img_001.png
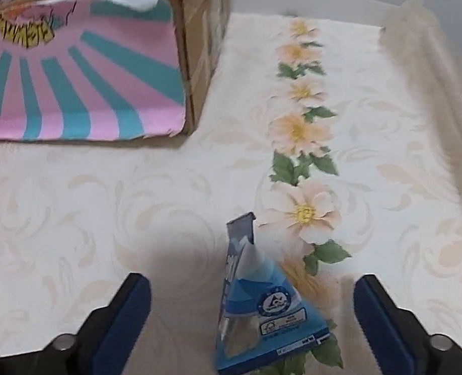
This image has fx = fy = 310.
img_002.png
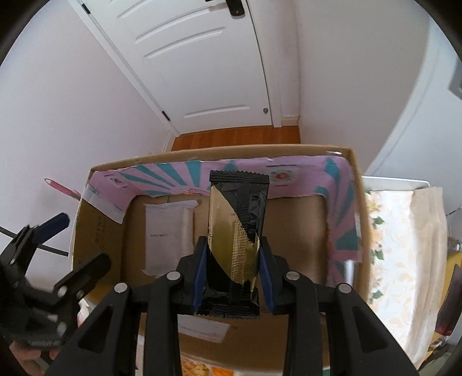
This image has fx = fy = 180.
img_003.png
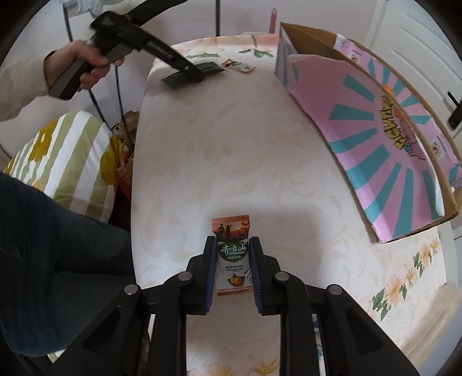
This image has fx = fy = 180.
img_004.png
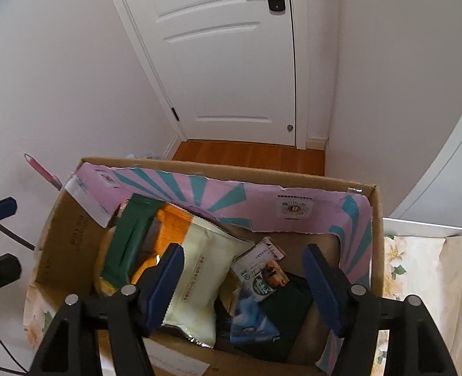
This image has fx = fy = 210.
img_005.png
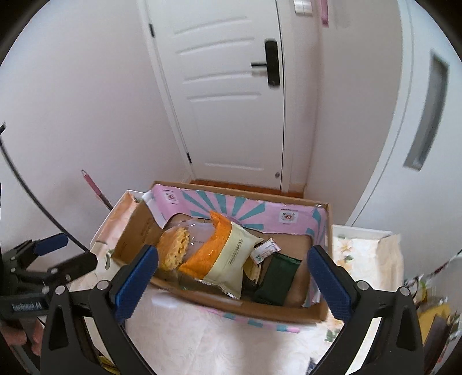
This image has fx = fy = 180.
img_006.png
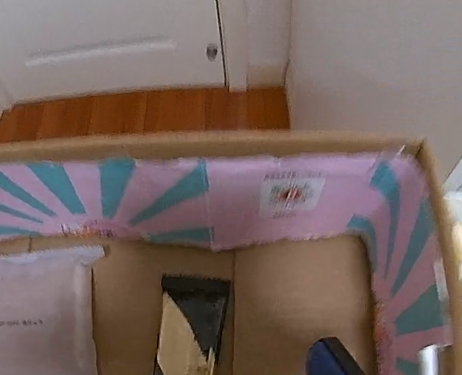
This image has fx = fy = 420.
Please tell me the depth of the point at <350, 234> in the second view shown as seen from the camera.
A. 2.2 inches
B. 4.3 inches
B.
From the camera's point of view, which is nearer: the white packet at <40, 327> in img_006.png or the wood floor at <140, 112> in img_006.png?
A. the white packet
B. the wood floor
A.
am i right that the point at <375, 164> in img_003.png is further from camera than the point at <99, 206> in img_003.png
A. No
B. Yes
A.
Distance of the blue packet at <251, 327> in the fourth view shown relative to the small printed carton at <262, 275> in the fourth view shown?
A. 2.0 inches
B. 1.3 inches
A.
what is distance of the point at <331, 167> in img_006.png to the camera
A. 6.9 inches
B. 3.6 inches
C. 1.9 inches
A.
